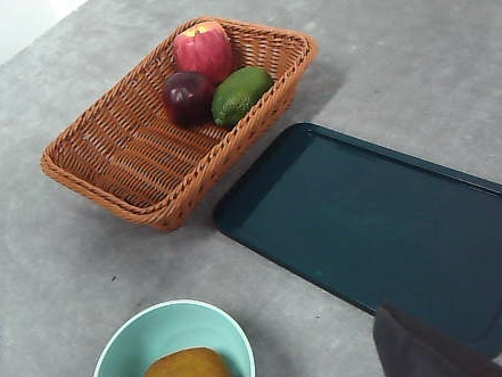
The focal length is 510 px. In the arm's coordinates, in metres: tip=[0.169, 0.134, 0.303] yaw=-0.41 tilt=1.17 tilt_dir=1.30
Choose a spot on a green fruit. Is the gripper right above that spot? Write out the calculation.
Green fruit: pixel (239, 93)
Spot straight below the gripper: below the picture
Offset right in the picture ≈ -0.007 m
Offset up in the picture ≈ 0.395 m
Picture right, in the arm's axes = (cos(yaw), sin(yaw)) = (cos(-0.41), sin(-0.41)) = (0.917, -0.399)
Picture up, in the arm's axes = (-sin(yaw), cos(yaw)) = (0.399, 0.917)
Move = offset right × picture right + offset up × picture up = -0.007 × (0.917, -0.399) + 0.395 × (0.399, 0.917) = (0.151, 0.365) m
Goal = tip + move = (0.169, 0.134) + (0.151, 0.365) = (0.320, 0.499) m
Length of the move = √(0.151² + 0.365²) = 0.395 m
Lined up (within 0.02 m)? 0.395 ≥ 0.02, so no
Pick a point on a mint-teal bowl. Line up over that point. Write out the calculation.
Mint-teal bowl: pixel (120, 366)
Spot straight below the gripper: below the picture
Offset right in the picture ≈ -0.130 m
Offset up in the picture ≈ 0.123 m
Picture right, in the arm's axes = (cos(yaw), sin(yaw)) = (cos(-0.41), sin(-0.41)) = (0.917, -0.399)
Picture up, in the arm's axes = (-sin(yaw), cos(yaw)) = (0.399, 0.917)
Move = offset right × picture right + offset up × picture up = -0.130 × (0.917, -0.399) + 0.123 × (0.399, 0.917) = (-0.070, 0.165) m
Goal = tip + move = (0.169, 0.134) + (-0.070, 0.165) = (0.099, 0.299) m
Length of the move = √((-0.070)² + 0.165²) = 0.179 m
Lined up before the move (within 0.02 m)? 0.179 ≥ 0.02, so no
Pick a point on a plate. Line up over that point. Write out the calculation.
Plate: pixel (370, 224)
Spot straight below the gripper: below the picture
Offset right in the picture ≈ 0.087 m
Offset up in the picture ≈ 0.242 m
Picture right, in the arm's axes = (cos(yaw), sin(yaw)) = (cos(-0.41), sin(-0.41)) = (0.917, -0.399)
Picture up, in the arm's axes = (-sin(yaw), cos(yaw)) = (0.399, 0.917)
Move = offset right × picture right + offset up × picture up = 0.087 × (0.917, -0.399) + 0.242 × (0.399, 0.917) = (0.176, 0.187) m
Goal = tip + move = (0.169, 0.134) + (0.176, 0.187) = (0.345, 0.321) m
Length of the move = √(0.176² + 0.187²) = 0.257 m
Lined up before the move (within 0.02 m)? 0.257 ≥ 0.02, so no
